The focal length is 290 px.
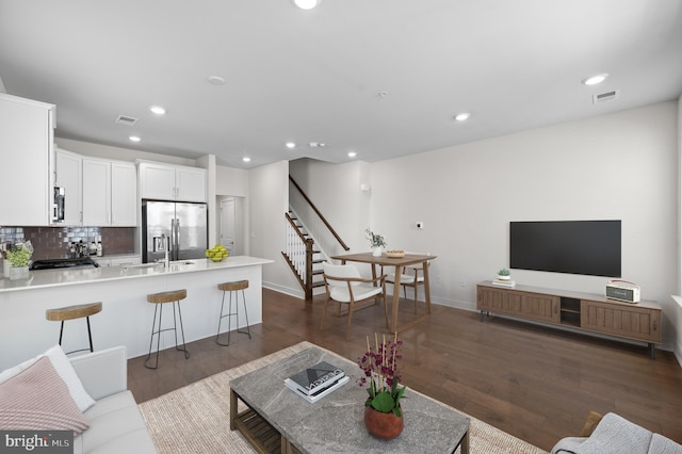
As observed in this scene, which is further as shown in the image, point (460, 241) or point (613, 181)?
point (460, 241)

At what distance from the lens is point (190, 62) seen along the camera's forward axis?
237cm

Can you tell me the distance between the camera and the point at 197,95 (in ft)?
9.68

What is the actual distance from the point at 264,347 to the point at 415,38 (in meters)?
3.30

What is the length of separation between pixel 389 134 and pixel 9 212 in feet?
13.8

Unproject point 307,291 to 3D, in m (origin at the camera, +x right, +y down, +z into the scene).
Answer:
(-0.62, 1.20, 5.42)

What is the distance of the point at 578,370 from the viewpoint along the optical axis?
9.30ft

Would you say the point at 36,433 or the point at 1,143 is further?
the point at 1,143

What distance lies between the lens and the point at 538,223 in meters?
4.09

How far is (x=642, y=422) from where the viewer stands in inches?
82.7

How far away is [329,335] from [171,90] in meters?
3.21

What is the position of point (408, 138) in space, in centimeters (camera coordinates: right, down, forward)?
(102, -135, 442)

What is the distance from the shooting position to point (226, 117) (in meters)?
3.56

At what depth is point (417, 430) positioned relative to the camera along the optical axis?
4.64 ft

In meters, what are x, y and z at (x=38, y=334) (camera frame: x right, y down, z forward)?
(-2.73, 0.97, 2.64)

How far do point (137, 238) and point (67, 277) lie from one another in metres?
2.38

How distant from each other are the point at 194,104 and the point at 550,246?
15.8 ft

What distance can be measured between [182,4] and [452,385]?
3.41 m

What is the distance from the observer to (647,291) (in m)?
3.37

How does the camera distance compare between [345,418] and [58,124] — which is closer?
[345,418]

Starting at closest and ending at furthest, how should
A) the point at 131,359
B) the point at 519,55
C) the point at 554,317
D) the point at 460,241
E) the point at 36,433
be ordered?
1. the point at 36,433
2. the point at 519,55
3. the point at 131,359
4. the point at 554,317
5. the point at 460,241

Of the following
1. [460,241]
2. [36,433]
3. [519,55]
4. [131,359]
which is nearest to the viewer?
[36,433]

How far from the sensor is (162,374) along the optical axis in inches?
108
